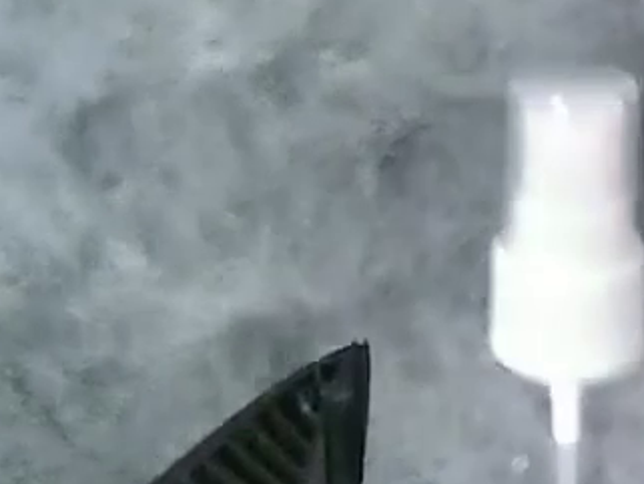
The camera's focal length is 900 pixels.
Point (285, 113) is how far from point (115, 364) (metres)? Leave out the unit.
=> 0.055
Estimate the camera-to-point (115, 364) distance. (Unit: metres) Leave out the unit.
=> 0.162
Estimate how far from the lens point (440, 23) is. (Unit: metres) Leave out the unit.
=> 0.128
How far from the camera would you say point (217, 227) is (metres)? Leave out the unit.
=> 0.148
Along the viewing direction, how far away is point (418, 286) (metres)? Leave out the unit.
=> 0.145
